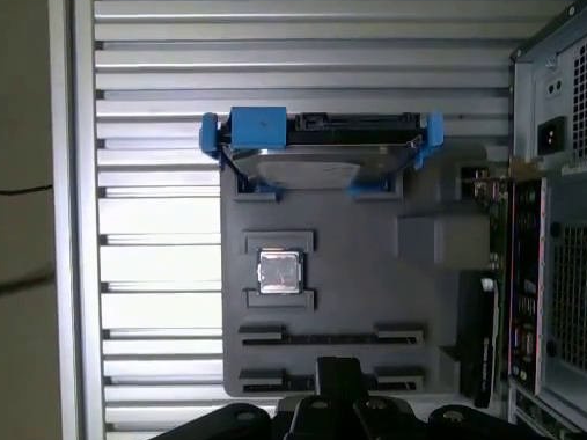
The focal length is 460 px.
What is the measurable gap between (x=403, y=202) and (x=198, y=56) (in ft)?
0.668

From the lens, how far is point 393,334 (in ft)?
1.163

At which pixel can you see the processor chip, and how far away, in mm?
(278, 272), 356 mm

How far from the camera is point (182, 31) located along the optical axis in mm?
380

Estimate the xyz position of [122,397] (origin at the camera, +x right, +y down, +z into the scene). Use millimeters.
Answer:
(-144, 149, 377)

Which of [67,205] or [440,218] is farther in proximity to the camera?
[67,205]

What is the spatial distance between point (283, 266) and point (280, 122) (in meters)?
0.160

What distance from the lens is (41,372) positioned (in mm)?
1200

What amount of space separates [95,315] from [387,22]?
33.9 cm

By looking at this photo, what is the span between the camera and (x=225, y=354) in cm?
36.8

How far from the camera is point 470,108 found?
376 mm

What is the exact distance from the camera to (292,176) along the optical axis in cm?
29.8

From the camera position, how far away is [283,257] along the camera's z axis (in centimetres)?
35.7

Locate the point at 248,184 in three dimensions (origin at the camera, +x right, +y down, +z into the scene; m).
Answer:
(-0.033, -0.026, 0.343)

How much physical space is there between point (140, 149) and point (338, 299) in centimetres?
20.2

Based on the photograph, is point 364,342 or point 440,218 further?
point 364,342

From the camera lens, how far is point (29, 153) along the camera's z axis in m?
1.212

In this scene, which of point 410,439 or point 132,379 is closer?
point 410,439
